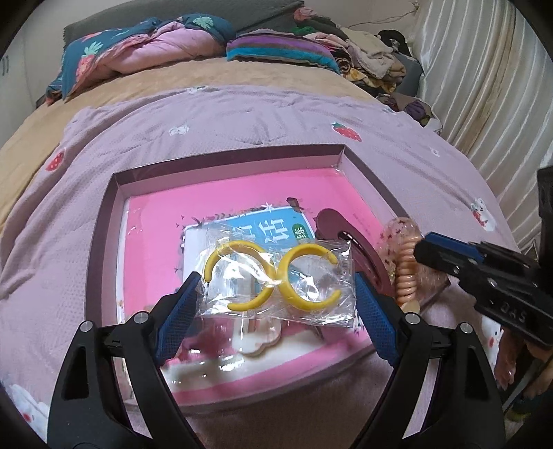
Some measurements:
> i need the depth for pixel 350,294
Answer in cm.
10.6cm.
> What's the as-the-crow-flies distance from the lilac strawberry-print quilt seen at 242,138 to pixel 397,124, in cm?
Best guess: 45.7cm.
> What's the depth to the lilac strawberry-print quilt seen at 242,138, in cm?
30.4cm or so.
> I'd like the distance from the camera to pixel 357,152. Answer in cm.
About 33.4cm from the camera.
> Does the pink box seen at 104,220 appear deeper in the image than pixel 397,124? Write 1 for yes and 0 for no.
0
> distance pixel 374,264 and the pink box seen at 104,220
Answer in cm.
I'd say 24.8cm.
